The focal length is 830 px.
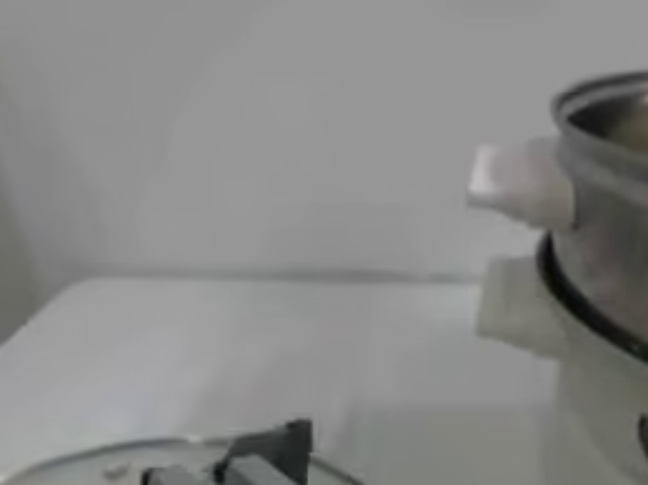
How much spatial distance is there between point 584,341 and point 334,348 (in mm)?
338

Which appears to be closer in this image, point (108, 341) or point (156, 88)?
point (108, 341)

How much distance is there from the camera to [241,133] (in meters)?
0.740

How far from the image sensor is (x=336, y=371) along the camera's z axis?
59.8 cm

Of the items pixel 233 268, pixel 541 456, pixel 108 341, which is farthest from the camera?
pixel 233 268

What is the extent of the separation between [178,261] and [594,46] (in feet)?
1.373

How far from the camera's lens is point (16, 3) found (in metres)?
0.740

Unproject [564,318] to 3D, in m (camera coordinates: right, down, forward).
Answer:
(0.098, 0.031, 0.326)

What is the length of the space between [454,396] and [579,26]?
321 millimetres

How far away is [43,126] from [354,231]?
292 millimetres

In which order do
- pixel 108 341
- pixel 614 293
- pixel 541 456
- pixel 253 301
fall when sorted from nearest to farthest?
pixel 614 293 < pixel 541 456 < pixel 108 341 < pixel 253 301

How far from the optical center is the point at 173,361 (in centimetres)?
63.4

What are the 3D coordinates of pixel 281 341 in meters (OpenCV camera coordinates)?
(-0.031, 0.077, 0.653)

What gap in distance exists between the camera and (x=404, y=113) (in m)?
0.707

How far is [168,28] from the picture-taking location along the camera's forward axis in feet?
2.369

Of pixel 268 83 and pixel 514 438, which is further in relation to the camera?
pixel 268 83

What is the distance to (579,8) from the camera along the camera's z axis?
65.1 centimetres

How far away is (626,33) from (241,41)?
0.321 meters

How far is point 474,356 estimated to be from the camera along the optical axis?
604 mm

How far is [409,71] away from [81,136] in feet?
0.982

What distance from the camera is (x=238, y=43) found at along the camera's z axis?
71.4 cm

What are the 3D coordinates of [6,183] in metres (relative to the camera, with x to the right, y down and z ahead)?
(-0.287, -0.054, 0.796)

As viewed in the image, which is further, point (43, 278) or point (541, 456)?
point (43, 278)
